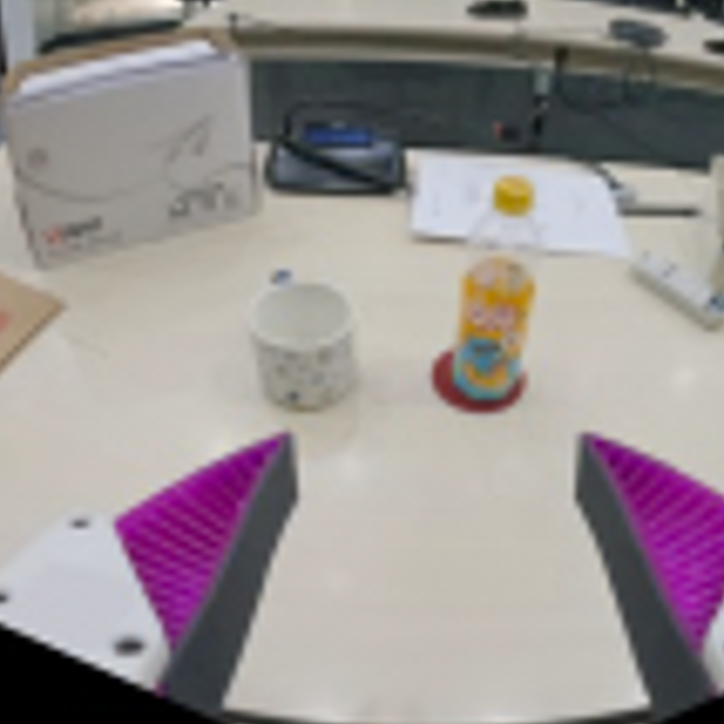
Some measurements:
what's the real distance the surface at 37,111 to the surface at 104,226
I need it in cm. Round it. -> around 18 cm
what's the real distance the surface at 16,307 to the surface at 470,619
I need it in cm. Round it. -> around 59 cm
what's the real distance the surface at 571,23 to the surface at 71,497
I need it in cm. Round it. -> around 214 cm
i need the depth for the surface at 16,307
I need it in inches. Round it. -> around 25 in
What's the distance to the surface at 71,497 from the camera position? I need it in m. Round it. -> around 0.46 m
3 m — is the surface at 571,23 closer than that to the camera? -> yes
